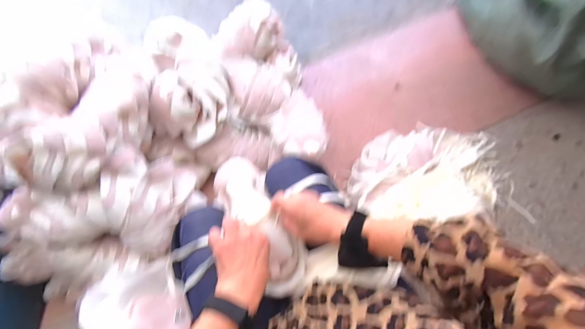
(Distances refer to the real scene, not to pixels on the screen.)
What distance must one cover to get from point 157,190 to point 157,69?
0.396 metres

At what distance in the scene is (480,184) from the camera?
870mm

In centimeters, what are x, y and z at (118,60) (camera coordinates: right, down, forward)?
(-50.2, -30.0, 76.9)

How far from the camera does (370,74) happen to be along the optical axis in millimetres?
1046

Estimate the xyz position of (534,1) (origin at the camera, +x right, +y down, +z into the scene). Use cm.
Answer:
(71.6, -48.1, 78.9)

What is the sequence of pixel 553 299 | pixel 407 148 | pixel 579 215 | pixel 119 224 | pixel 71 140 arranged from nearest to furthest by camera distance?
pixel 553 299
pixel 71 140
pixel 119 224
pixel 407 148
pixel 579 215

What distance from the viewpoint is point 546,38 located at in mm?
794

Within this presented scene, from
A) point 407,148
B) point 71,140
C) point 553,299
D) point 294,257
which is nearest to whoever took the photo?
point 553,299

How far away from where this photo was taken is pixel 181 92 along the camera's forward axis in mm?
725

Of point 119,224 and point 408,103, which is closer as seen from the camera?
point 119,224

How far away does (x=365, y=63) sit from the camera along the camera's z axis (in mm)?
1062

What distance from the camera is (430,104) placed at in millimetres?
1008

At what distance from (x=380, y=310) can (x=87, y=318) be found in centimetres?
45.5

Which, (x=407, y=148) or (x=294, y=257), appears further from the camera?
(x=407, y=148)

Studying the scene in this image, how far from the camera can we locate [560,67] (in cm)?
89.2

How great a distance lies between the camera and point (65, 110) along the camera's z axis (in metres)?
0.675

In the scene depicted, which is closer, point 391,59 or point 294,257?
point 294,257

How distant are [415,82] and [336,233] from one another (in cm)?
88.1

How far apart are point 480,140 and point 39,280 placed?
1422mm

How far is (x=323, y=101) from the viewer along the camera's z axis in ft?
3.325

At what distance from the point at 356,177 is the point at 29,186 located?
0.839 metres

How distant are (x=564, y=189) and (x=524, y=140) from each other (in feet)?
0.701

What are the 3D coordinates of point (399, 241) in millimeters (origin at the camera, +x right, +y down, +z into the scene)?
(128, 91, 318)
